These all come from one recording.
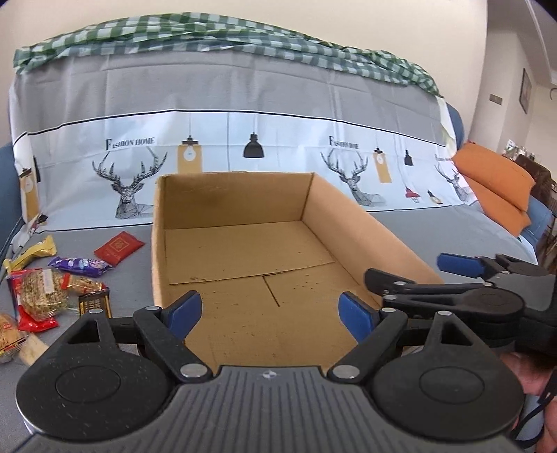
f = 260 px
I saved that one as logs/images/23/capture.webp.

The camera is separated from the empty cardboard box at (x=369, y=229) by 35.7 centimetres.
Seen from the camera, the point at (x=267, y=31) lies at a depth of 58.6 centimetres.
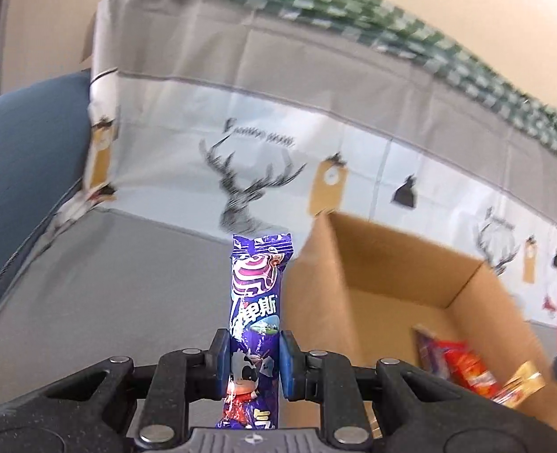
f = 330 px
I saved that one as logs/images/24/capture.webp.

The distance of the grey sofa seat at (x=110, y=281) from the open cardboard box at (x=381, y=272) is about 34.8 centimetres.
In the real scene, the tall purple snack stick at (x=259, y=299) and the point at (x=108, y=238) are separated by 33.7 centimetres, point to point.
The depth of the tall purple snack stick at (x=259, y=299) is 15.3 centimetres.
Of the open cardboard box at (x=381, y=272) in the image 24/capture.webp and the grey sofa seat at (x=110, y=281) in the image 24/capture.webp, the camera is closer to the grey sofa seat.
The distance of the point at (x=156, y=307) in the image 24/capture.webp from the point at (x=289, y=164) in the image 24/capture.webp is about 35.6 centimetres.
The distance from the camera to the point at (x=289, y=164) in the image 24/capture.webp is 59.2 centimetres.
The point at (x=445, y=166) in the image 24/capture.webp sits 64.5 centimetres from the camera.
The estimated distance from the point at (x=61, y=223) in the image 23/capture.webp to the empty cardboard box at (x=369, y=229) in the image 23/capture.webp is 59.6 centimetres.
